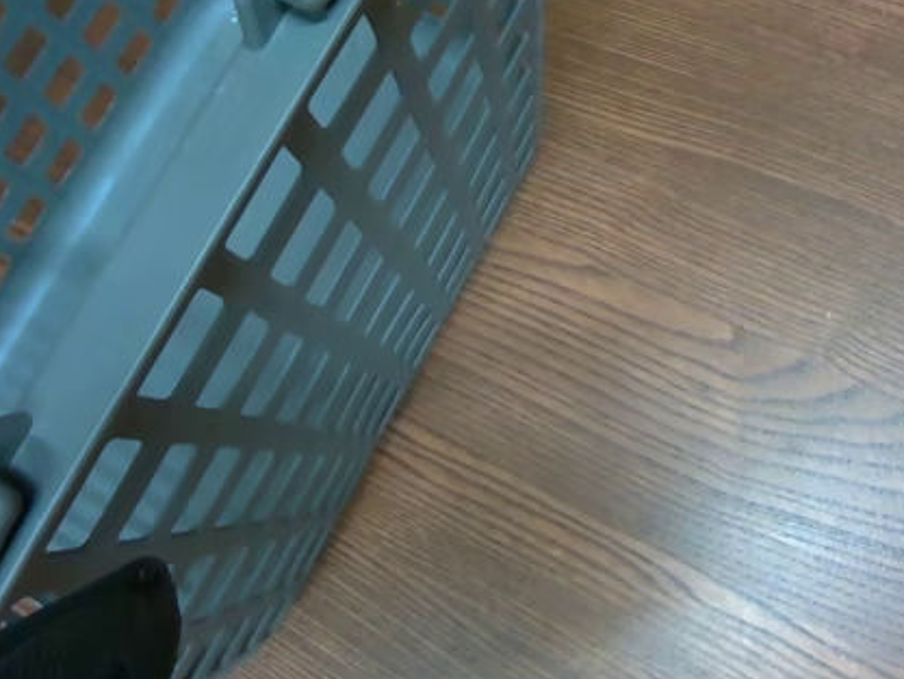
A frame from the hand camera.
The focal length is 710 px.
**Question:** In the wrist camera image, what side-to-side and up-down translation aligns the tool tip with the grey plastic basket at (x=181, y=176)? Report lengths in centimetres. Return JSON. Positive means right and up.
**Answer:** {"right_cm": -6.5, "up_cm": 4.4}

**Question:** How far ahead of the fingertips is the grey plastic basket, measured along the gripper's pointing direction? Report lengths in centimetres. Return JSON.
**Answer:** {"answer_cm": 6.0}

